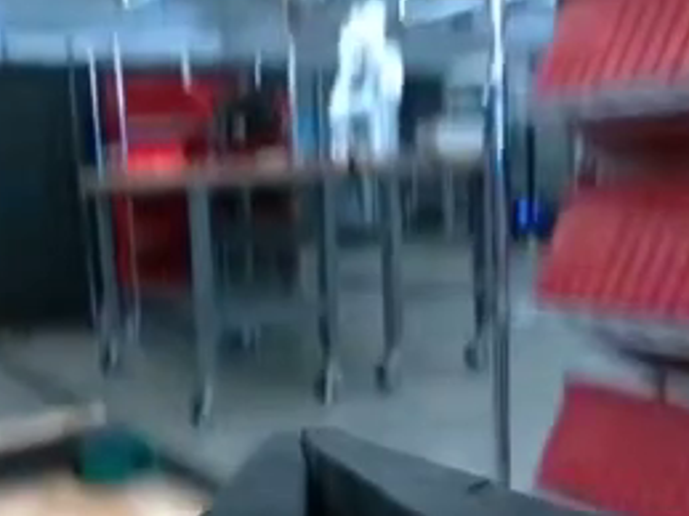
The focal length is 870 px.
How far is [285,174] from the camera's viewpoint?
319.4cm

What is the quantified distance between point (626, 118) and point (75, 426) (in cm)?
94.7

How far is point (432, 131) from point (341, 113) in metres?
0.492

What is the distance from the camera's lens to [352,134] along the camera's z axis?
3.592 m

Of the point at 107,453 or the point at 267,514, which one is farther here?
the point at 107,453

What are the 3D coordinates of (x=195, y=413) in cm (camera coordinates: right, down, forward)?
(-57.4, 59.5, 322.9)

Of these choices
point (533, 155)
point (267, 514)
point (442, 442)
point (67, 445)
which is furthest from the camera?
point (533, 155)

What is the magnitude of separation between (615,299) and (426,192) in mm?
3550

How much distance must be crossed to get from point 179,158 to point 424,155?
3.523ft

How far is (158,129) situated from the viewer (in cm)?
392.1

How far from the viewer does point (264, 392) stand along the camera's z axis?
3644 mm

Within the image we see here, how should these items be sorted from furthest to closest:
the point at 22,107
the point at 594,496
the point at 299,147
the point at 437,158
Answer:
the point at 22,107 → the point at 299,147 → the point at 437,158 → the point at 594,496

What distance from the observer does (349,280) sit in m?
4.436

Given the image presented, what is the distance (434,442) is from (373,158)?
3.655ft

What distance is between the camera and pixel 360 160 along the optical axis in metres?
3.355

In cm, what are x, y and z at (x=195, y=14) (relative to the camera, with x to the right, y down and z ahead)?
(-77.5, -124.5, 443.7)

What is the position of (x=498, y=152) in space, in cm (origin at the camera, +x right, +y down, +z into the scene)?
(25.9, -18.0, 156.5)

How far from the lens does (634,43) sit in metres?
1.345

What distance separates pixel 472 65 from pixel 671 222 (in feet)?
10.680

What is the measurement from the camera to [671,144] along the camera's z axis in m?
1.425

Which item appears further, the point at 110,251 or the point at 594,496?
the point at 110,251

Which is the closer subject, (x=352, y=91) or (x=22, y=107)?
(x=352, y=91)

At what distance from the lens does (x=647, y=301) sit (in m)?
1.340
